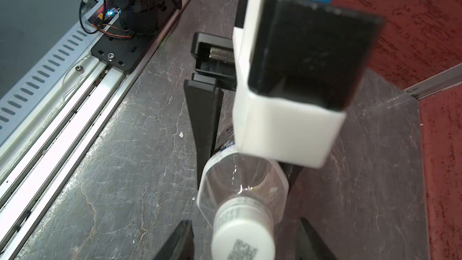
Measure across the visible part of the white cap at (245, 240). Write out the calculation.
True span ≈ 2.6 cm
Endpoints: (212, 240), (273, 240)
Span in pixels = 273 − 212 = 61 px
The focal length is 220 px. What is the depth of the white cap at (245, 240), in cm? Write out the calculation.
Depth = focal length × true span / span in pixels = 220 × 2.6 / 61 = 9.4 cm
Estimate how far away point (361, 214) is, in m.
0.453
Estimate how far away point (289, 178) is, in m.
0.149
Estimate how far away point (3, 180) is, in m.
0.280
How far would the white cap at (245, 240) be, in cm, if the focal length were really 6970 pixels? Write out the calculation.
Depth = focal length × true span / span in pixels = 6970 × 2.6 / 61 = 297.1 cm
